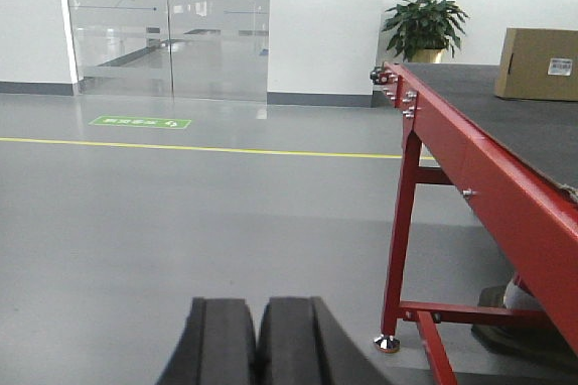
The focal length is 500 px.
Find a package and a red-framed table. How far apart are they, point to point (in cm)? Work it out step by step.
Package: pixel (540, 63), depth ≈ 101.6 cm
Red-framed table: pixel (497, 166), depth ≈ 70.7 cm
Offset across the image ≈ 32.6 cm
Depth offset = 101.6 − 70.7 = 30.9 cm
Distance = √(offset across the image² + depth offset²) = √(32.6² + 30.9²) = 44.9 cm
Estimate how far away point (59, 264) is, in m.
1.87
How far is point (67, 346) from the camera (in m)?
1.46
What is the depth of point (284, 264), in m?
1.89
